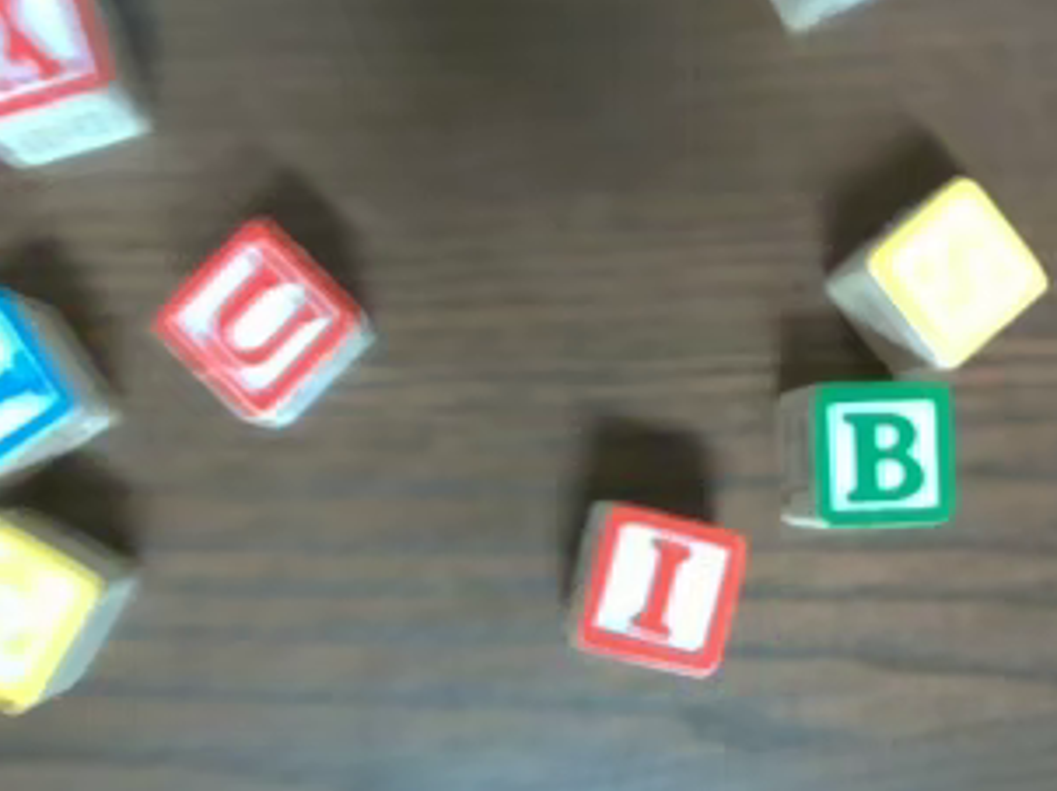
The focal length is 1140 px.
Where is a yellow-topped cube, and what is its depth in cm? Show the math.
Location: (943, 281)
Endpoints: (871, 343), (1010, 225)
Size in pixels = √((1010 - 871)² + (343 - 225)²) = 182 px
Real size ≈ 3.8 cm
Depth = focal length · real size / size in pixels = 1140 · 3.8 / 182 = 23.8 cm
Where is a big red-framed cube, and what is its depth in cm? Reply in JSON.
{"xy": [15, 12], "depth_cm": 22.1}
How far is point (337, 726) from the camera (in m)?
0.259
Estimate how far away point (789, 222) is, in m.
0.267
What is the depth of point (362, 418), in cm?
25.9
